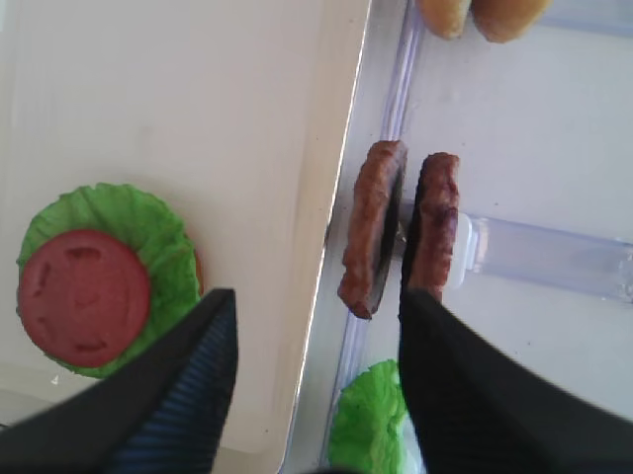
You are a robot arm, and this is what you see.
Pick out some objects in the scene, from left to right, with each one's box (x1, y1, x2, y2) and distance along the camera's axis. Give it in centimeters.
white cutting board: [0, 0, 368, 472], 30.2 cm
green lettuce leaf: [17, 184, 200, 378], 29.4 cm
red tomato slice: [18, 230, 150, 367], 29.3 cm
white plastic tray: [323, 0, 633, 419], 28.0 cm
green lettuce leaf: [328, 360, 407, 474], 29.1 cm
brown meat patty: [338, 141, 407, 319], 20.6 cm
brown meat patty: [403, 153, 459, 301], 20.0 cm

